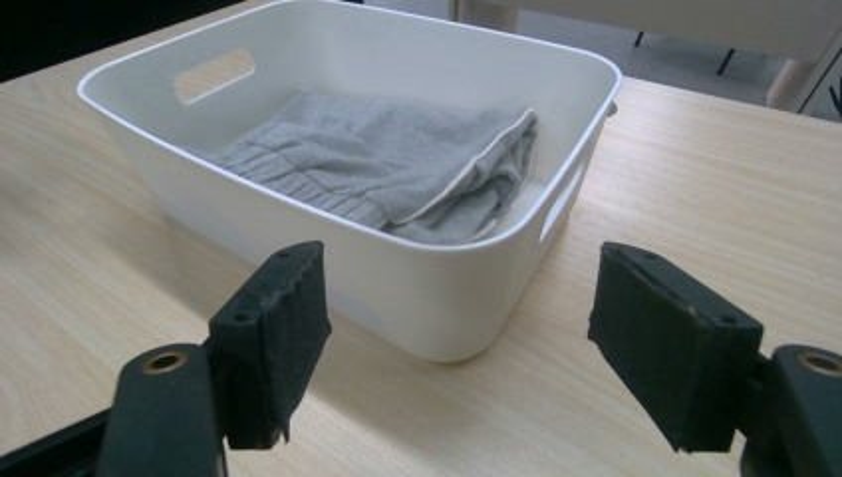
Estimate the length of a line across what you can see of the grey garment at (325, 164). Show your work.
Real size ≈ 19.6 cm
Opposite edges: (209, 155), (524, 180)
Apparent size = √((524 − 209)² + (180 − 155)²) = 316 px
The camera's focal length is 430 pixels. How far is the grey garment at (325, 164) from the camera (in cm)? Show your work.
Distance = focal length × real size ÷ apparent size = 430 × 19.6 ÷ 316 = 26.7 cm
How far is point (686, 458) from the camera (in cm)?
19.1
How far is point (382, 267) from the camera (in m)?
0.169
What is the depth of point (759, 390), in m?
0.063
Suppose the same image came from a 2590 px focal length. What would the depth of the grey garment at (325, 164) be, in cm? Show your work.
Distance = focal length × real size ÷ apparent size = 2590 × 19.6 ÷ 316 = 160.6 cm
